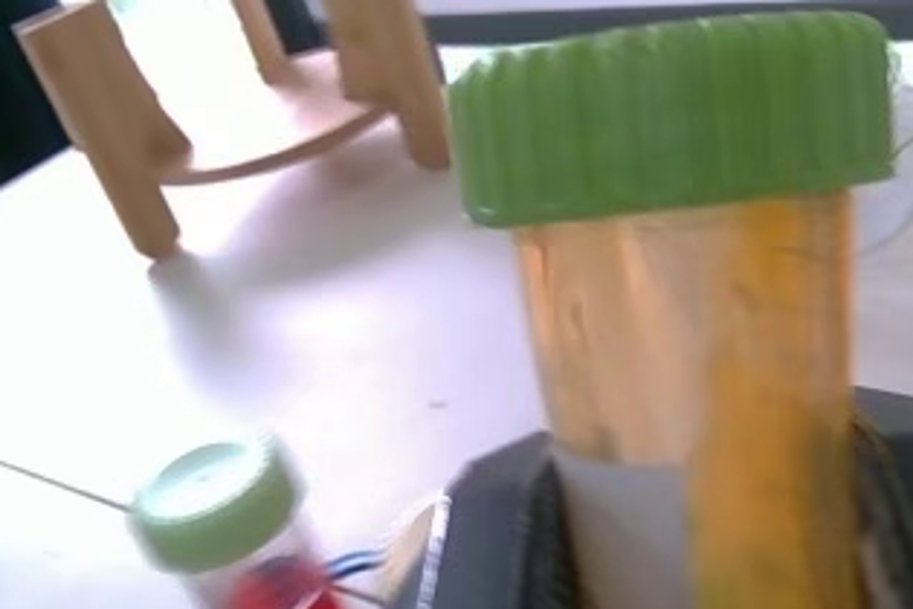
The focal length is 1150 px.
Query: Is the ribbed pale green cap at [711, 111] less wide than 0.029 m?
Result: Yes.
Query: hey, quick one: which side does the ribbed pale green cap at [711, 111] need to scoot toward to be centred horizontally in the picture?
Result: Left.
